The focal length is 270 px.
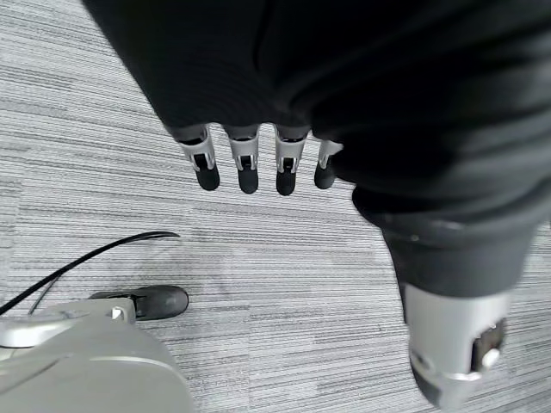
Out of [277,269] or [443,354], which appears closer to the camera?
[443,354]

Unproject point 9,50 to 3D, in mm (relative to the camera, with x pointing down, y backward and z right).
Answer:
(-373, -558, -580)

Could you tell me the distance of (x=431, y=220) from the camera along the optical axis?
1.85 inches

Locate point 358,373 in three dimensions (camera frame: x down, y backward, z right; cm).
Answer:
(40.9, -73.0, 21.2)

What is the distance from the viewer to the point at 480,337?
0.199 ft

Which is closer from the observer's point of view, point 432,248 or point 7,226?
point 432,248

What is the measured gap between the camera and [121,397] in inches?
6.24

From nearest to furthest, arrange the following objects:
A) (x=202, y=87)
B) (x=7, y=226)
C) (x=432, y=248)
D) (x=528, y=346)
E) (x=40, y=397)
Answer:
1. (x=432, y=248)
2. (x=202, y=87)
3. (x=40, y=397)
4. (x=7, y=226)
5. (x=528, y=346)

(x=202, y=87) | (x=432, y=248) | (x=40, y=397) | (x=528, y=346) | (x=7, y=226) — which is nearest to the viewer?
(x=432, y=248)

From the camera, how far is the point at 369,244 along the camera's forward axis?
800mm

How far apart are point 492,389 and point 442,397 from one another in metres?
1.151

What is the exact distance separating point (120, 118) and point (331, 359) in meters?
0.791

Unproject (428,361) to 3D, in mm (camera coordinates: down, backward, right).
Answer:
(37, -72, 39)

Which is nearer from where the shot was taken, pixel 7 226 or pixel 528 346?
pixel 7 226

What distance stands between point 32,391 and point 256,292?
0.525 m

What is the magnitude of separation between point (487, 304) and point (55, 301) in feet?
2.244

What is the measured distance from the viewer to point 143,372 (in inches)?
6.67

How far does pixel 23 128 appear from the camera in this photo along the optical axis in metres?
0.550

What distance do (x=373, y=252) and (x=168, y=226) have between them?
57.3cm

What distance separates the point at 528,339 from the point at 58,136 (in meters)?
1.619

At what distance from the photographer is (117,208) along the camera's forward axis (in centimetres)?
59.1

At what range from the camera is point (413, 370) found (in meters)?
0.110

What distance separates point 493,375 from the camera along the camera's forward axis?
0.920m
